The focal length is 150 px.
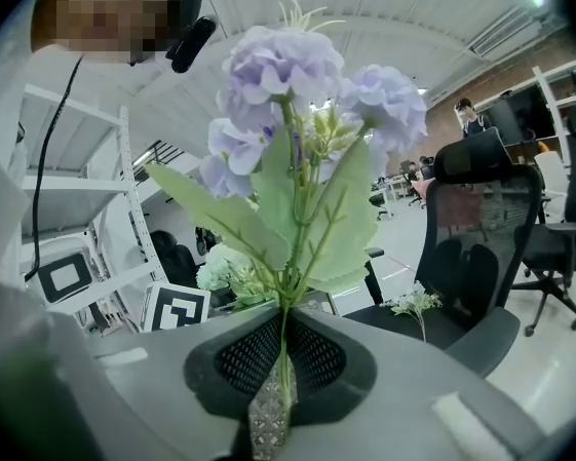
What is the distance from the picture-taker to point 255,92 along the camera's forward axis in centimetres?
7.9

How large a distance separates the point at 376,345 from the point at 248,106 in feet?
0.491

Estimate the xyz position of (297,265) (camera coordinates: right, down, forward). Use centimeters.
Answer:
(0.6, 2.2, 9.7)

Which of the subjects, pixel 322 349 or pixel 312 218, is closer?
pixel 322 349

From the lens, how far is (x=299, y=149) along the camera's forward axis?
3.52 inches

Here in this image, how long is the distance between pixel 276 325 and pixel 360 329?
0.051 meters

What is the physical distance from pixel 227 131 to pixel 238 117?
1.4cm

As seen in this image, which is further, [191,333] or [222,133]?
[222,133]

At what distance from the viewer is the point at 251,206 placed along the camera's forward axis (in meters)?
0.092

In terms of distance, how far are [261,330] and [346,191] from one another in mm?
96

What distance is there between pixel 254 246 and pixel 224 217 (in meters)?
0.027

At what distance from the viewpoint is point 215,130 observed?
3.85 inches

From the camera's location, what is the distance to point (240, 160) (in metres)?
0.095

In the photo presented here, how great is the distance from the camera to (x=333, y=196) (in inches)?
3.69

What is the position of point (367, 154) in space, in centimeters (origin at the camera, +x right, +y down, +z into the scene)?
(5.1, -5.0, 8.8)

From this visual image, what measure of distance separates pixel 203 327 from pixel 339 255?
0.091 meters

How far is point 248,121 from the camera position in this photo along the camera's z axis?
0.089 m

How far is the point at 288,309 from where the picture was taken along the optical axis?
9.5cm

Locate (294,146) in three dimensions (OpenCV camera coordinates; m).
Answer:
(0.004, -0.051, 0.087)

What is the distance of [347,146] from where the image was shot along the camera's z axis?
91mm

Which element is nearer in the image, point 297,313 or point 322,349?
point 322,349
